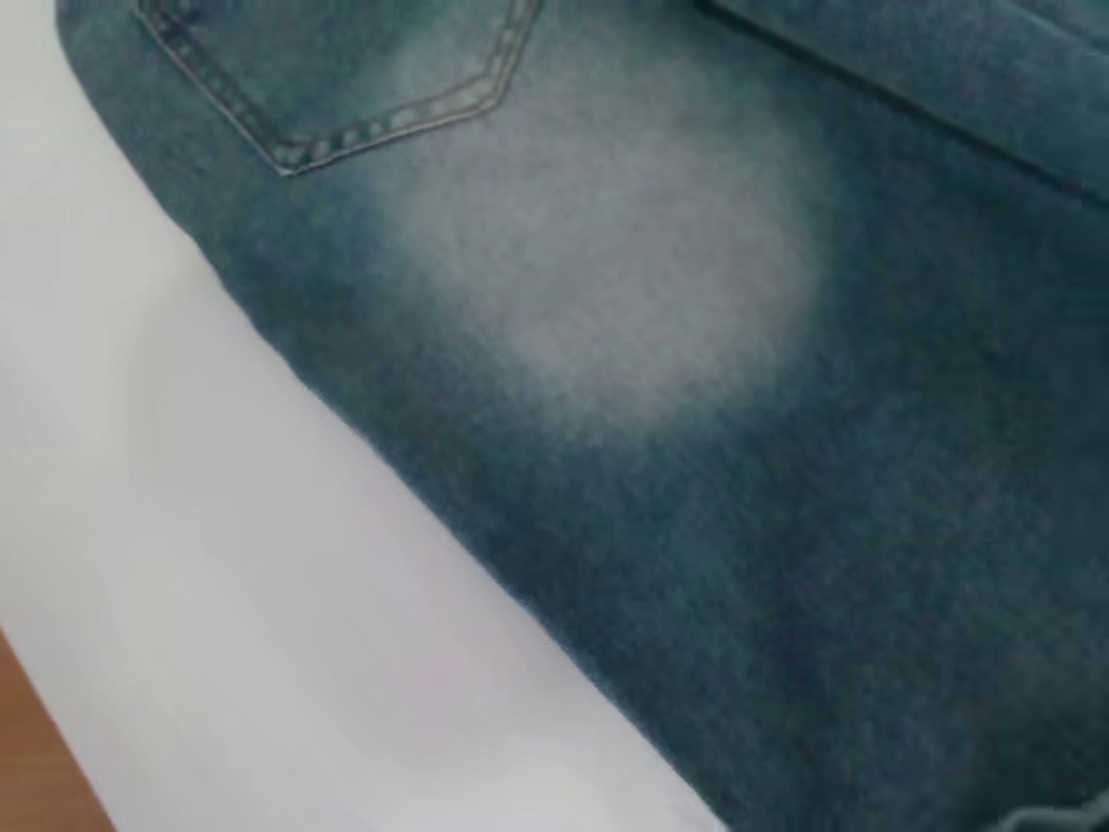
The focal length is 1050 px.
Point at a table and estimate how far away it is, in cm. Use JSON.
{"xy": [210, 574], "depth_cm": 24.1}
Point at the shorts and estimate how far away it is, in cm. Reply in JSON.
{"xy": [693, 347], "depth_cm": 20.8}
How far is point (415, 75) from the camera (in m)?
0.255
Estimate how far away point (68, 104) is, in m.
0.320
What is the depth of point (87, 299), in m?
0.289
